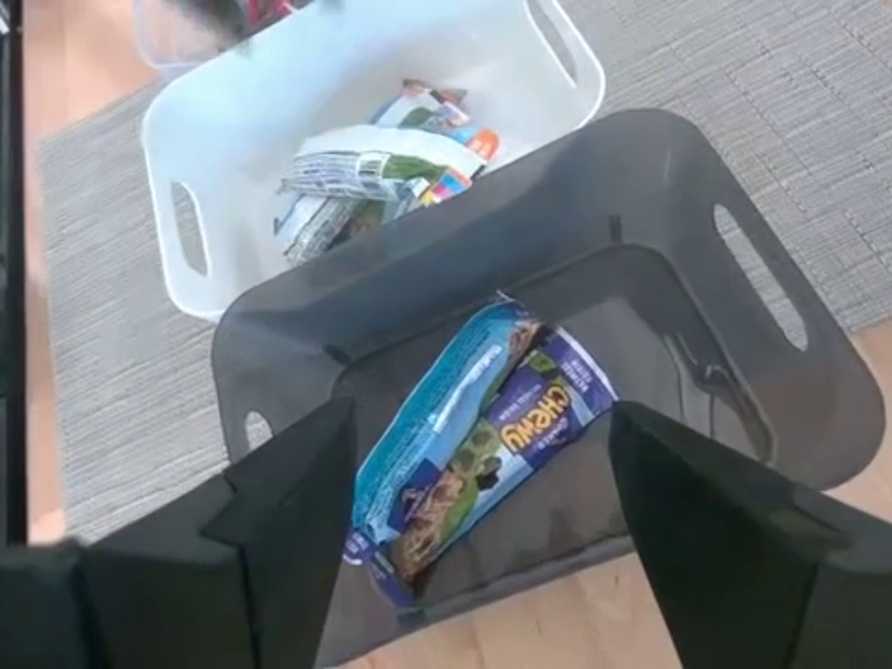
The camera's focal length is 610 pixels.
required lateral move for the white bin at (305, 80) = left
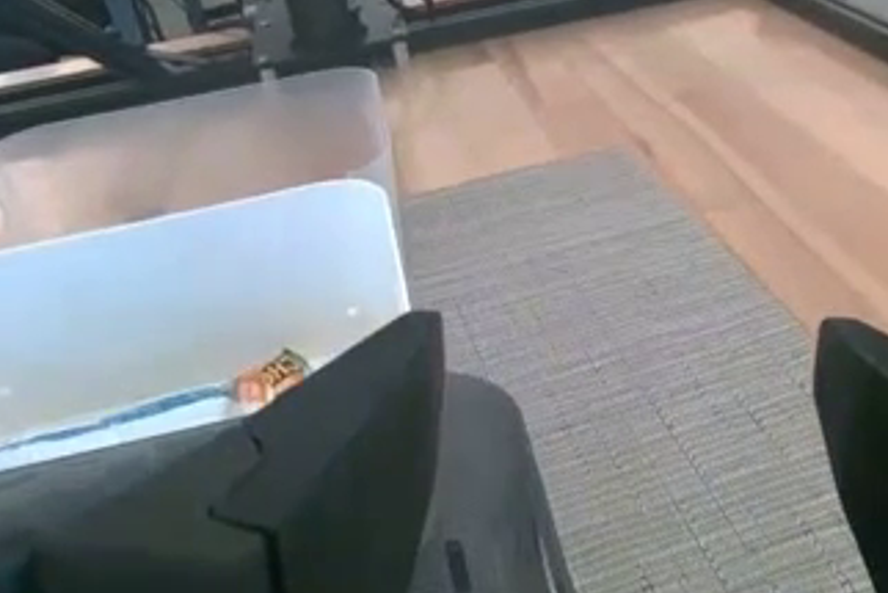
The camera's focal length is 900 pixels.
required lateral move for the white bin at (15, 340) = left
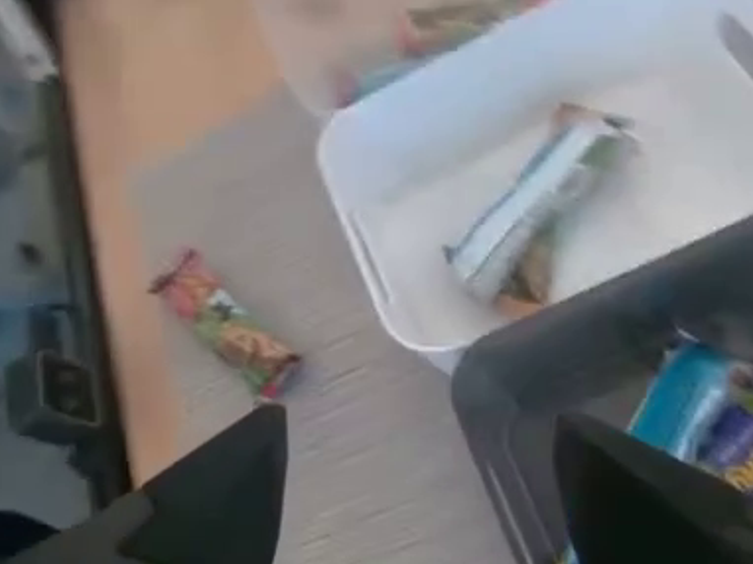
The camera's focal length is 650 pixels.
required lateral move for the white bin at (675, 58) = right
